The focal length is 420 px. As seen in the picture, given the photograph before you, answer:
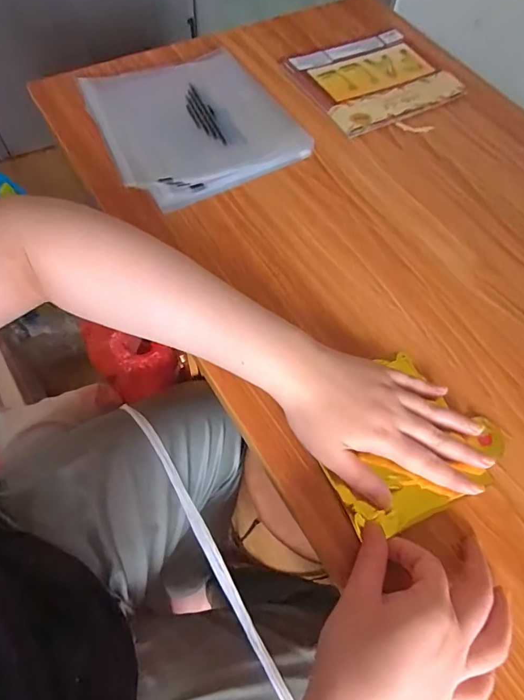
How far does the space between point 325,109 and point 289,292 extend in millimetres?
271

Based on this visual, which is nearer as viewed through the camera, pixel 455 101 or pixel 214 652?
pixel 214 652

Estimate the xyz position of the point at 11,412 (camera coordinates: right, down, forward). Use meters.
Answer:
(-0.367, 0.093, 0.610)

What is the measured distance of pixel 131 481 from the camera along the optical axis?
50.9 centimetres

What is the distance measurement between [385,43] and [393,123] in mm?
162

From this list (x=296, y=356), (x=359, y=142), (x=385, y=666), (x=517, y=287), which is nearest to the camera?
(x=385, y=666)

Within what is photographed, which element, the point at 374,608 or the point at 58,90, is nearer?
the point at 374,608

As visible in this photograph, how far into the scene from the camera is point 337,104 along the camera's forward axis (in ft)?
1.75

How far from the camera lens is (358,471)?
305mm

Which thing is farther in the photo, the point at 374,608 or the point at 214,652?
the point at 214,652

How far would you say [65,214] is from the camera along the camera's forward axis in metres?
0.31

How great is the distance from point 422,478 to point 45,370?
3.418 feet

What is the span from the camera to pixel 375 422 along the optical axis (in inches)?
12.38

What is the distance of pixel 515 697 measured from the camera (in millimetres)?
268

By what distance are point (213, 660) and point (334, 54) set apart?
768 millimetres

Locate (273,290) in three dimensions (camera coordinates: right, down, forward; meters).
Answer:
(0.012, -0.058, 0.416)

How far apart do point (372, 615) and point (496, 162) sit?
20.68 inches

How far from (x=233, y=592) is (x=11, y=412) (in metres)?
0.41

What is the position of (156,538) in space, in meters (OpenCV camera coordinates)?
(-0.133, 0.238, 0.514)

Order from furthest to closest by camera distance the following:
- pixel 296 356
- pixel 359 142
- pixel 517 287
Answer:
1. pixel 359 142
2. pixel 517 287
3. pixel 296 356

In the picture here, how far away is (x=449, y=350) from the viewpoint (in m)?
0.39

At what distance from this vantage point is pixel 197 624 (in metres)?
0.47

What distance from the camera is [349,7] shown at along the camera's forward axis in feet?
2.23
